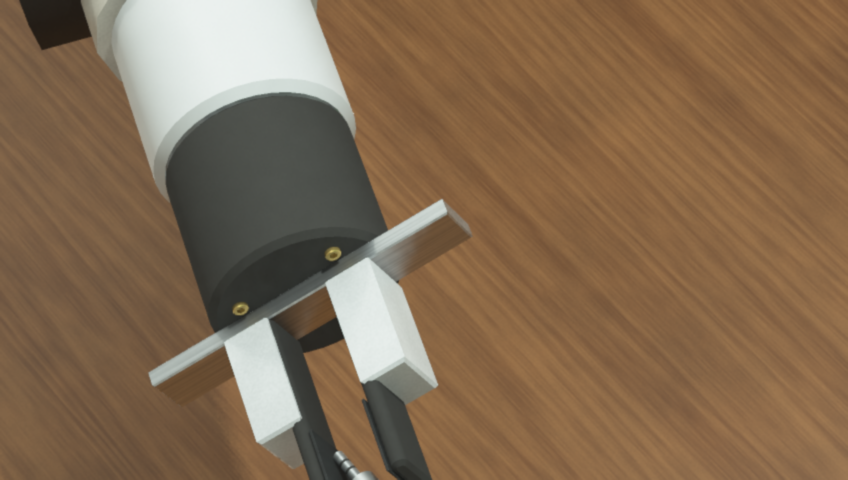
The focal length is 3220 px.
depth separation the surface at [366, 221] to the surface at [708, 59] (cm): 31
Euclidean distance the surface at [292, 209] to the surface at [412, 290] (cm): 29
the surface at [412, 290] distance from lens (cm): 126
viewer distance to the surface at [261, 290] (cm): 98
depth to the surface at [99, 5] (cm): 105
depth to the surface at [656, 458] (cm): 120
